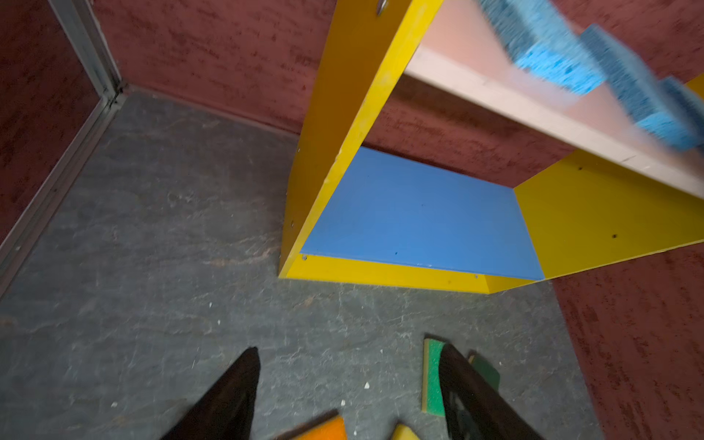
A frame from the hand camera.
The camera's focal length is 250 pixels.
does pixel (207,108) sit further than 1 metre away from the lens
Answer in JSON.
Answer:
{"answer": false}
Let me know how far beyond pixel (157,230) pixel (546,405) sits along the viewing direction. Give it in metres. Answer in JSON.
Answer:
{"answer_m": 0.134}
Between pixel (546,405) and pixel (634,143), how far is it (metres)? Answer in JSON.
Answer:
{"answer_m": 0.611}
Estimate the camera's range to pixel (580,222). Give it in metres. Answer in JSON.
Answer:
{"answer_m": 0.449}
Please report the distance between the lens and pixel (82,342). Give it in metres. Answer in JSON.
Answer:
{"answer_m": 0.325}
